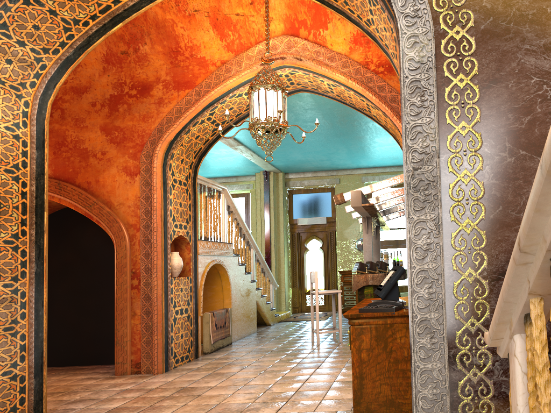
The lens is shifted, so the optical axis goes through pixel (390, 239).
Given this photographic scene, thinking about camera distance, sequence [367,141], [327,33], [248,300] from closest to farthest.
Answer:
[327,33]
[248,300]
[367,141]

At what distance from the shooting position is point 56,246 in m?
7.55

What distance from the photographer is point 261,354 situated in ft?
25.0

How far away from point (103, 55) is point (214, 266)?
393cm

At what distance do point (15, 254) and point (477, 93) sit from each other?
428 centimetres

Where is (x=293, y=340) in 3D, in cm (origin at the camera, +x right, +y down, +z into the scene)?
(-178, 197, 897)

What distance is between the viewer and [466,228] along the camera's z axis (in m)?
3.18

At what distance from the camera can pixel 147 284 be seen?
6.57 metres

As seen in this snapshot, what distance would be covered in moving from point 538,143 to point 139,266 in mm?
5837

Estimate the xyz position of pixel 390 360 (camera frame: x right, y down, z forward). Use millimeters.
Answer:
(50, 856, 3250)

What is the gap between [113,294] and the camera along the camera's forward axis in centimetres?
745

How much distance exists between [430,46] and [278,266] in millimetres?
11647

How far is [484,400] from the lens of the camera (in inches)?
122

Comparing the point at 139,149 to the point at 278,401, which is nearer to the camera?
the point at 278,401

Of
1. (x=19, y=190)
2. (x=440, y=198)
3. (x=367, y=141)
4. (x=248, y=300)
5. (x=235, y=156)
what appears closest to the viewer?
(x=440, y=198)

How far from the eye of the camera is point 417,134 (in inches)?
124

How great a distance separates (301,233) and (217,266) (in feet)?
19.7

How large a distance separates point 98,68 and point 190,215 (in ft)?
8.24

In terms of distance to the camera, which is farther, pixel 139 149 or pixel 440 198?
pixel 139 149

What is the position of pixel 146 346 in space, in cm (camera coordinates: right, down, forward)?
(-339, 153, 653)

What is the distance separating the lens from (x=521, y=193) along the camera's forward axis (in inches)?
125

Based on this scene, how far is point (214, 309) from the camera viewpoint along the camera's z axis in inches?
357
